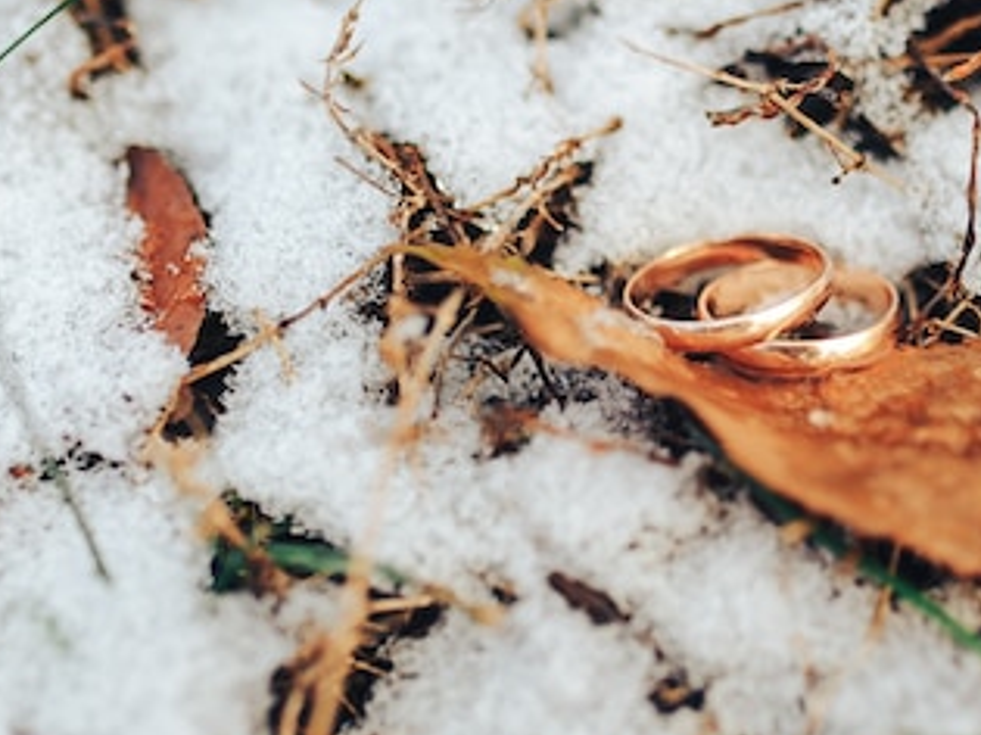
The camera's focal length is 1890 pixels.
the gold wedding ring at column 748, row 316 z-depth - 18.7 cm.
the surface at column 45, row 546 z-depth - 18.1 cm.
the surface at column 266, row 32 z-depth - 21.7 cm.
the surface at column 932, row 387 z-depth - 17.8 cm.
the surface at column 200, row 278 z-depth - 19.6 cm.
